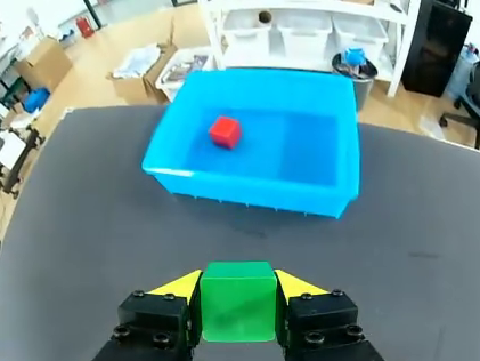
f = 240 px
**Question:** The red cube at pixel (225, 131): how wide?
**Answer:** 1.4 inches.

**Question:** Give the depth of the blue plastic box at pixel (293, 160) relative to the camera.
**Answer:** 11.8 inches.

